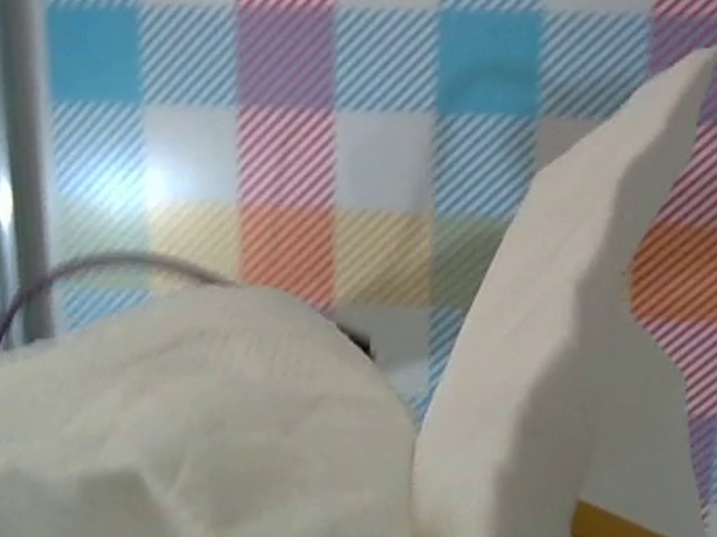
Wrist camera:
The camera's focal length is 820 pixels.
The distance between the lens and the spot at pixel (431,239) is 72 cm.
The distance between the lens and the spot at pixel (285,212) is 73 cm.
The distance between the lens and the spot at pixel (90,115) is 73 cm.
